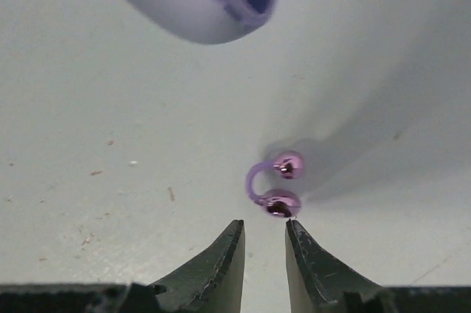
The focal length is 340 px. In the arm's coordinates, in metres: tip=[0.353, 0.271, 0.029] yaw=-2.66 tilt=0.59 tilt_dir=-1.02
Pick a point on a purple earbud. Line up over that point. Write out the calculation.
Purple earbud: pixel (280, 203)
Going straight down, the gripper lands at: (266, 215)
Offset right in the picture ≈ 0.007 m
Offset up in the picture ≈ 0.007 m
Picture right, in the arm's axes = (cos(yaw), sin(yaw)) = (cos(-2.66), sin(-2.66)) = (-0.886, -0.463)
Picture up, in the arm's axes = (-sin(yaw), cos(yaw)) = (0.463, -0.886)
Move = offset right * picture right + offset up * picture up = 0.007 * (-0.886, -0.463) + 0.007 * (0.463, -0.886) = (-0.003, -0.009) m
Goal = tip + move = (0.353, 0.271) + (-0.003, -0.009) = (0.350, 0.262) m
Length of the move = sqrt((-0.003)^2 + (-0.009)^2) = 0.009 m
Lined up already (within 0.02 m)? 0.009 < 0.02, so yes
